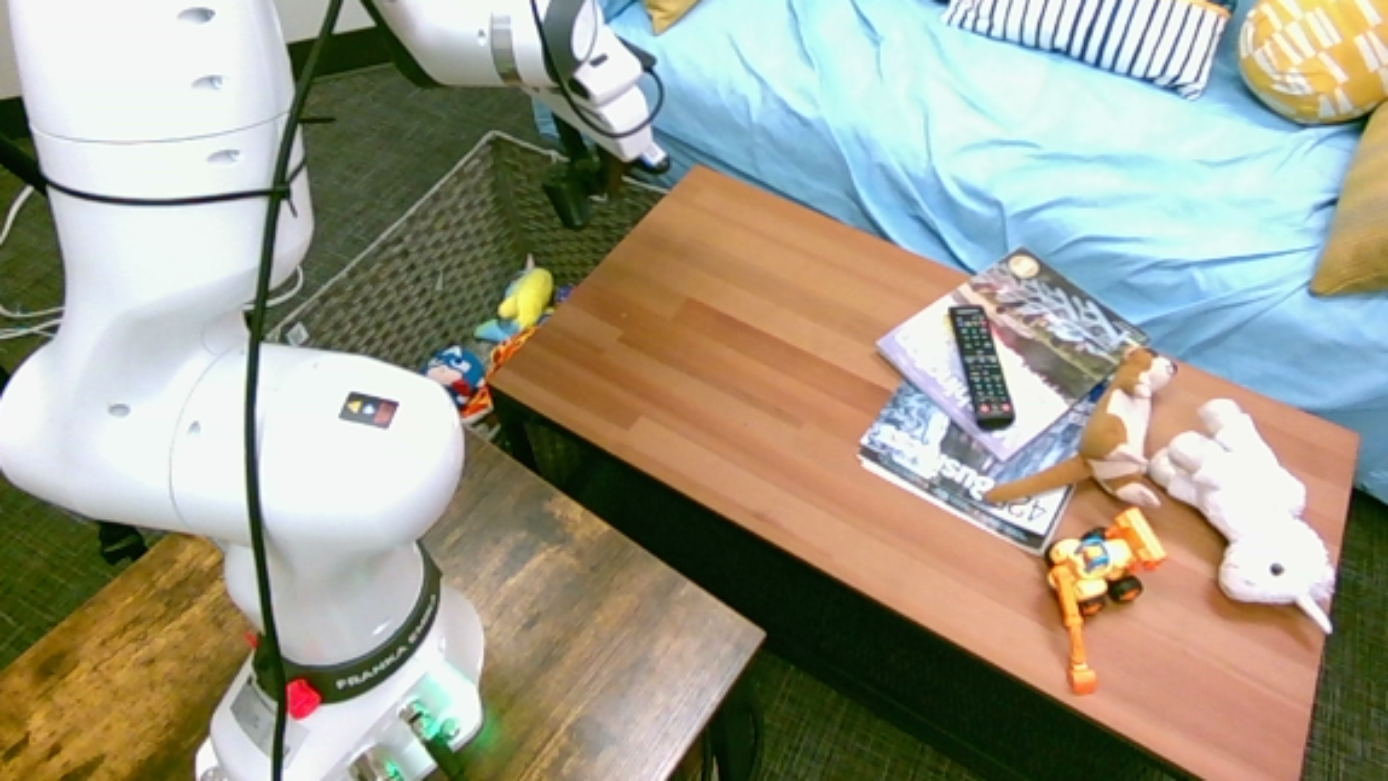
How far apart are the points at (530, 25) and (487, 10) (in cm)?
4.2
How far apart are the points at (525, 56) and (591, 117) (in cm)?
18.5
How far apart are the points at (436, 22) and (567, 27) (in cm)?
11.3
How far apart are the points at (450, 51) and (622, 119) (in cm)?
18.9
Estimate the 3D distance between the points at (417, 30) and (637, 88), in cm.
23.9
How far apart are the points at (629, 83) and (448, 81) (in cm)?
18.0
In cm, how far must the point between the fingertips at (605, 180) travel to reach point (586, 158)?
3.4
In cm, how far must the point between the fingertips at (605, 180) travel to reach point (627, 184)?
3.6
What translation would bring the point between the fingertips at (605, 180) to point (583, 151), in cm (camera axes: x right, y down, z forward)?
-2.3, -3.3, -1.4
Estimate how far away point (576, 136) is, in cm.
113.3
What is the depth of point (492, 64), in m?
0.88
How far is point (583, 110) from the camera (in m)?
1.05
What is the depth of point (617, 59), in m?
0.99
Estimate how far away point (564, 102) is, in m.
1.08
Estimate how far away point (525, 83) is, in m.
0.89
